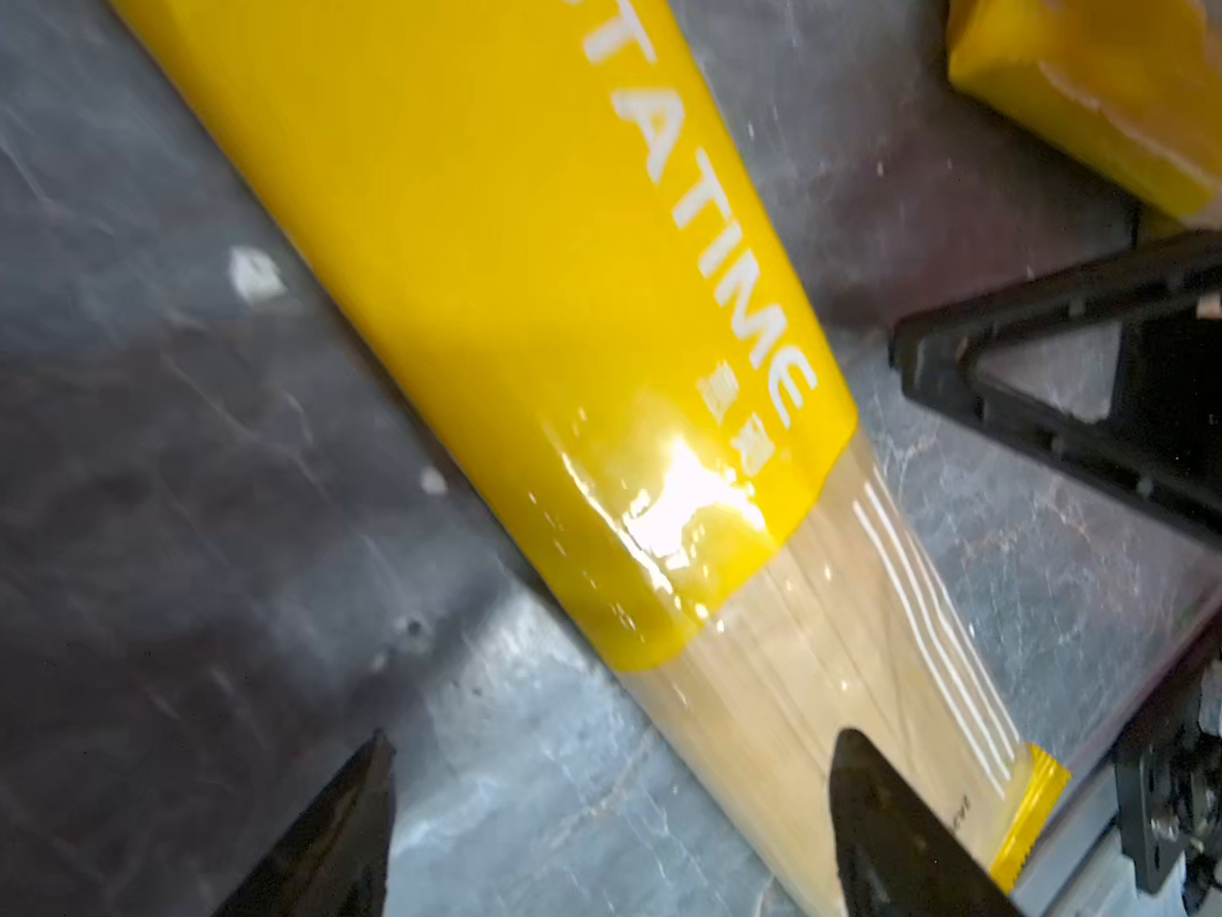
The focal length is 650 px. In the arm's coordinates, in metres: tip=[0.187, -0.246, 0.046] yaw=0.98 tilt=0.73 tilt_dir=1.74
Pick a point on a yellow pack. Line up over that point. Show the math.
Yellow pack: pixel (393, 2)
Spot straight below the gripper: (497, 681)
Offset right in the image ≈ -0.028 m
Offset up in the image ≈ 0.104 m
Image right, in the arm's axes = (cos(yaw), sin(yaw)) = (cos(0.98), sin(0.98)) = (0.557, 0.830)
Image up, in the arm's axes = (-sin(yaw), cos(yaw)) = (-0.830, 0.557)
Move = offset right · image right + offset up · image up = -0.028 · (0.557, 0.830) + 0.104 · (-0.830, 0.557) = (-0.102, 0.035) m
Goal = tip + move = (0.187, -0.246) + (-0.102, 0.035) = (0.085, -0.211) m
Length of the move = √((-0.102)² + 0.035²) = 0.108 m
Lined up to begin with (within 0.02 m)? 0.108 ≥ 0.02, so no
